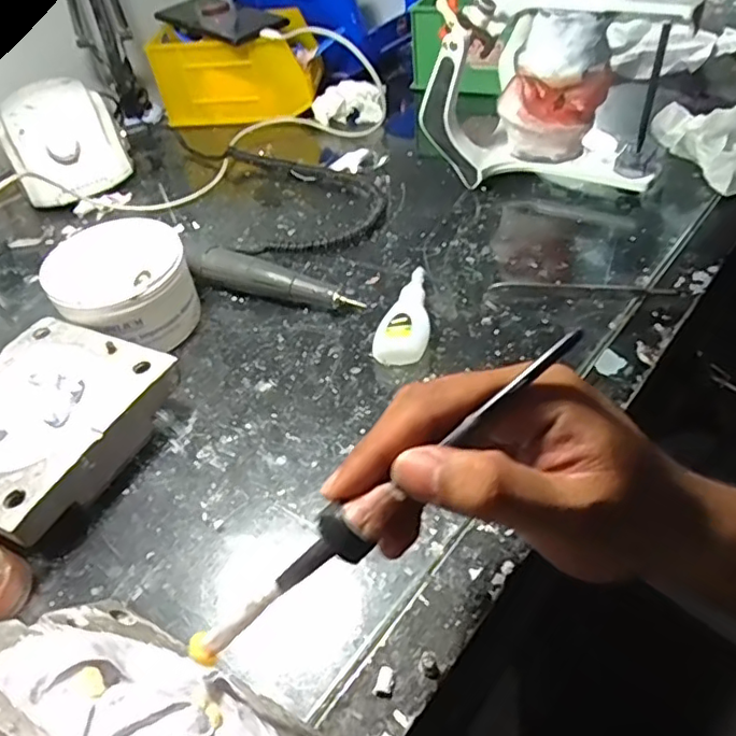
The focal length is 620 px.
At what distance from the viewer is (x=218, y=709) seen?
0.225m

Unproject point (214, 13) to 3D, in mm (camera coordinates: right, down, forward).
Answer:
(-185, -429, 742)

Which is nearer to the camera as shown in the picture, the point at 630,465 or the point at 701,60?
the point at 630,465

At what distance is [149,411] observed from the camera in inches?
14.13

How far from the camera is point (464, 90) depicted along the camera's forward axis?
0.681 meters

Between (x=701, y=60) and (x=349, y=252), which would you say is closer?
(x=349, y=252)

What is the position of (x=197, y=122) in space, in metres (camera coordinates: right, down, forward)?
(-0.192, -0.277, 0.690)

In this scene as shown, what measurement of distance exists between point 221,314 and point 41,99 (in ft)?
1.047

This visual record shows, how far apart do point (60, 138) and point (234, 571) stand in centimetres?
46.0

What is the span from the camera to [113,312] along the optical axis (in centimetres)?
38.7

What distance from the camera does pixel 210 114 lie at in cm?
68.5

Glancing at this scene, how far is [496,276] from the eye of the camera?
461 millimetres

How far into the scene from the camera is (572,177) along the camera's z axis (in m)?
0.524

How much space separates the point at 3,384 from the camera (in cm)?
36.6

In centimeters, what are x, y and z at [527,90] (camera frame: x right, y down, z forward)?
(12.8, -22.2, 49.5)

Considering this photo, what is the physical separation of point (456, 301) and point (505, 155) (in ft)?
0.553

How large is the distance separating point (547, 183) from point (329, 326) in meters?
0.255

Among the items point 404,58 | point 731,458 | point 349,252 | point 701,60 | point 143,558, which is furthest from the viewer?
point 731,458

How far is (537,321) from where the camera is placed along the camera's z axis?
1.396 feet

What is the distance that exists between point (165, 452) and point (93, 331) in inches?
3.64

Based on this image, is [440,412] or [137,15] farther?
[137,15]

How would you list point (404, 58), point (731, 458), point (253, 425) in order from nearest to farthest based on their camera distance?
point (253, 425), point (404, 58), point (731, 458)

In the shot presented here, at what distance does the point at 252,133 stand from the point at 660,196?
422 mm
